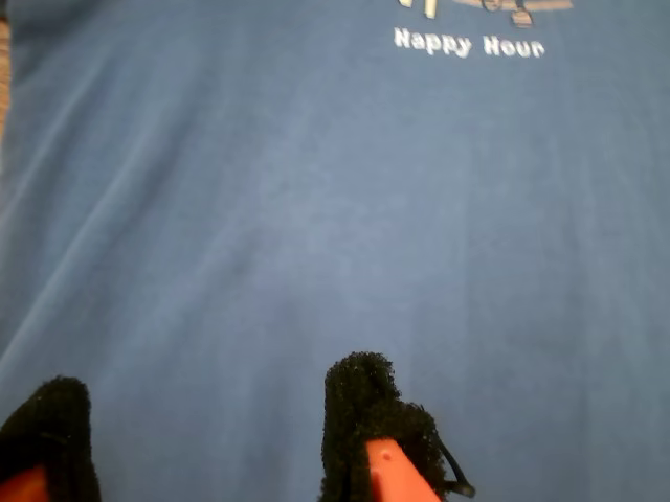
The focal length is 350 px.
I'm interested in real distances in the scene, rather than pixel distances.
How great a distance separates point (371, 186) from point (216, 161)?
0.248 feet

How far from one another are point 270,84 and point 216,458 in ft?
0.57

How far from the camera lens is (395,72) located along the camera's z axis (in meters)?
0.18

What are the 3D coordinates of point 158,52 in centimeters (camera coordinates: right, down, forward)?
(-7.7, -10.4, 18.6)

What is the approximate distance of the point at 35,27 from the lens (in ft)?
0.62

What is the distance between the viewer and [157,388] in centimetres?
14.8

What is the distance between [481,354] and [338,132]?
0.390 feet

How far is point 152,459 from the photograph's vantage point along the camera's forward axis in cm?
14.2

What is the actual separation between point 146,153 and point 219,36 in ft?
0.25

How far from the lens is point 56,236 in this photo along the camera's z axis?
0.17m

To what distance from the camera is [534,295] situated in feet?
0.50

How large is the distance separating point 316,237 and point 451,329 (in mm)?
70

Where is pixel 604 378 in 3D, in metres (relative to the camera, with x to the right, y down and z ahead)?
(0.124, 0.053, 0.145)

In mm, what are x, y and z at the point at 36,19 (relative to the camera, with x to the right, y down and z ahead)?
(-146, -125, 188)

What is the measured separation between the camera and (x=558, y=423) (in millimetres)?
142

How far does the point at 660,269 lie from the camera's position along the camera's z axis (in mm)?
154

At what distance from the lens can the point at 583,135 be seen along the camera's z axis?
16.9 cm

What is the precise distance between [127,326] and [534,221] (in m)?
0.19
